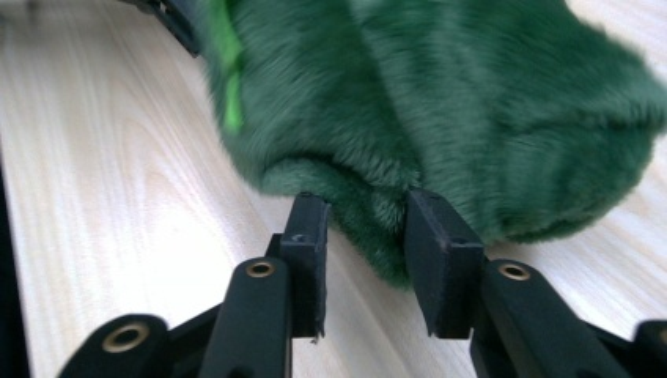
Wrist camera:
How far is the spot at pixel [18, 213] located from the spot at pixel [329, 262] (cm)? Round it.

16 cm

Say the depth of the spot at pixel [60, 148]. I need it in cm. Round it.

19 cm

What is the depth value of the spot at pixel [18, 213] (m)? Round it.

0.17 m

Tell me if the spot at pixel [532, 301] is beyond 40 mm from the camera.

Yep

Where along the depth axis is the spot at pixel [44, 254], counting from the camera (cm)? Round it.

16 cm

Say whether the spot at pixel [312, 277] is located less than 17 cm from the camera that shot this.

Yep

